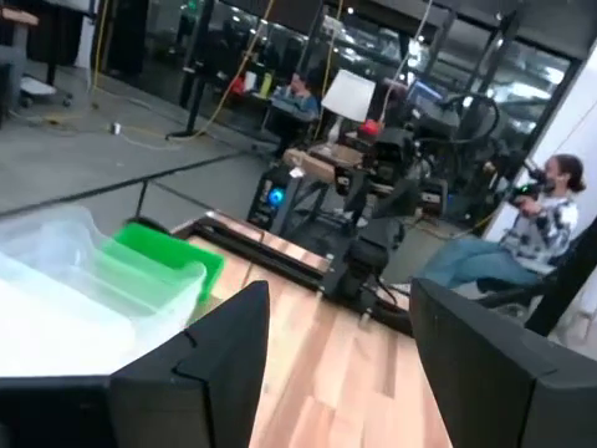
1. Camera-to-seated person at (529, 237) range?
The depth is 2.47 m.
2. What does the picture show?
A robot gripper's view over a wooden tabletop with plastic bins on the left, a black robot arm across from it, and people sitting in a workshop-like room with large dark windows.
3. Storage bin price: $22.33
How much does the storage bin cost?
The storage bin costs $22.33.
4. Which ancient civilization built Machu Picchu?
The Inca
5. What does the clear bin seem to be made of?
Clear plastic
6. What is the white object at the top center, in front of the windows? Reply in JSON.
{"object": "lamp with a white shade"}
